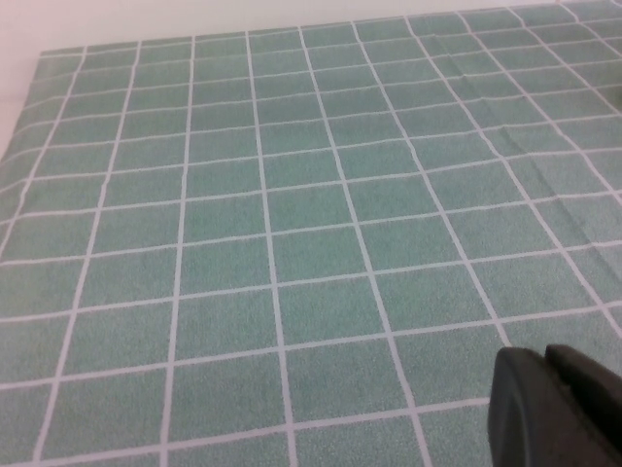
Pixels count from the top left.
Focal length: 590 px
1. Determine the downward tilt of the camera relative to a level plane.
38°
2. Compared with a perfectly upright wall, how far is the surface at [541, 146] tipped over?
90°
